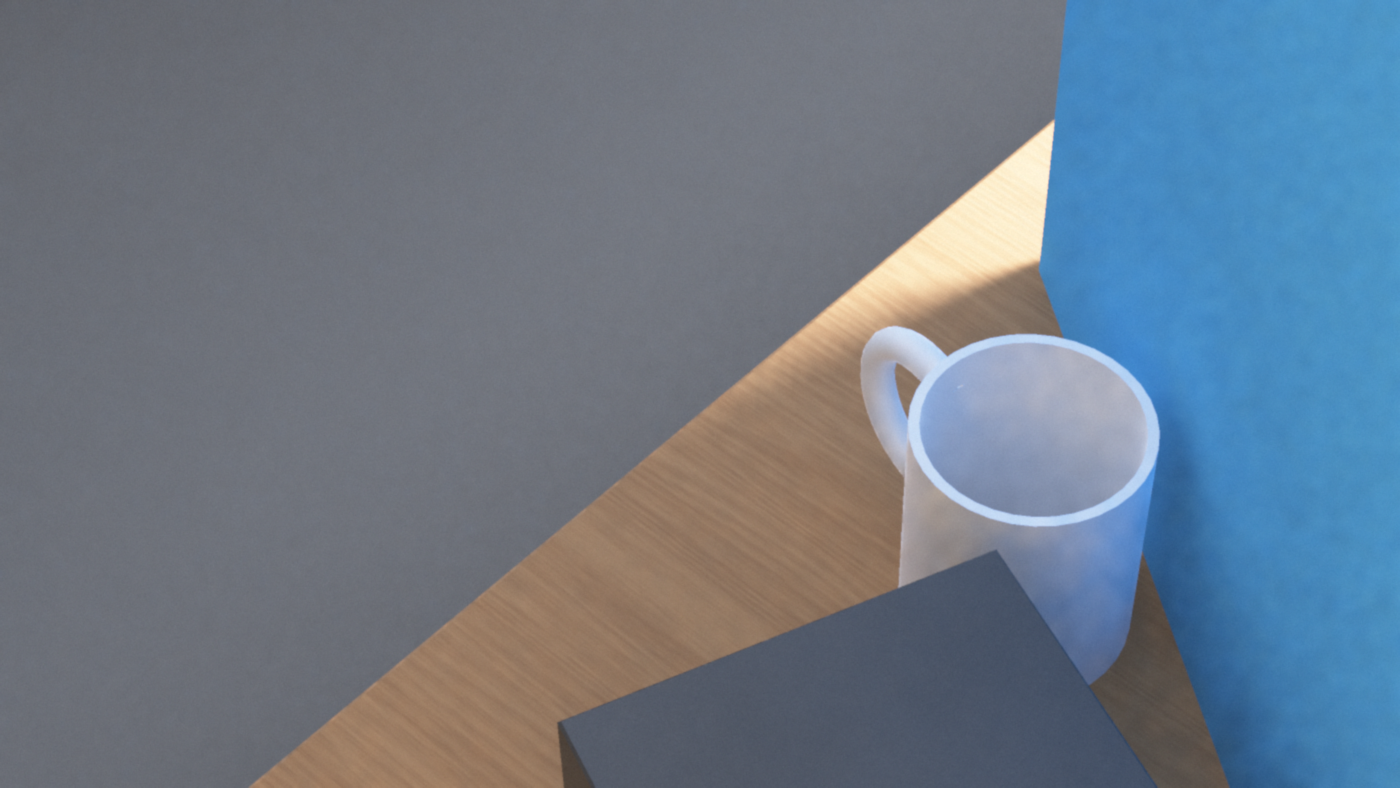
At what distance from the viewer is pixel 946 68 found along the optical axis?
1.869m

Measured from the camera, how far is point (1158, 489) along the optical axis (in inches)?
31.07

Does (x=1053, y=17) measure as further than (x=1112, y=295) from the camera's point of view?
Yes

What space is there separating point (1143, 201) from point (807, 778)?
19.6cm

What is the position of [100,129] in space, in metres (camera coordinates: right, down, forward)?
(-0.394, -0.174, 1.847)

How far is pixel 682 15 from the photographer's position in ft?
6.261

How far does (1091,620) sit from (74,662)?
3.051 ft

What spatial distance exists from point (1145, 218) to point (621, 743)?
211mm

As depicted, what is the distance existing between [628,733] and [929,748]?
0.072m

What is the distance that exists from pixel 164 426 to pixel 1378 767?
114.5 cm

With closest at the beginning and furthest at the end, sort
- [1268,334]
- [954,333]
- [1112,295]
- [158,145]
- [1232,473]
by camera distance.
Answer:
[1268,334]
[1232,473]
[1112,295]
[954,333]
[158,145]

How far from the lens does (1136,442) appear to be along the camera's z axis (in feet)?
2.491

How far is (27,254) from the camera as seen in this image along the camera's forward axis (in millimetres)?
1774

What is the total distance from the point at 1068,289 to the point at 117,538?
2.943 ft

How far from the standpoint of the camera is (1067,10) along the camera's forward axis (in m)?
0.806

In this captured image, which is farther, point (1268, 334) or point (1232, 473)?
point (1232, 473)

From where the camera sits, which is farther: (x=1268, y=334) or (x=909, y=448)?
(x=909, y=448)

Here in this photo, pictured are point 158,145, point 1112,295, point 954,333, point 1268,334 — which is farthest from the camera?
point 158,145

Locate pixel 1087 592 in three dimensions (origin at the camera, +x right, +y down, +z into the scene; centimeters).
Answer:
(10.3, 5.3, 75.0)

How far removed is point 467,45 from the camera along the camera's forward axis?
1.893 metres

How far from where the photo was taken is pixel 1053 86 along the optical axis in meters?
1.855

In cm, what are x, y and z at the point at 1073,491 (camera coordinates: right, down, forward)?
(10.7, 2.8, 80.4)

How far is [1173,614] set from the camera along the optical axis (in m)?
0.794
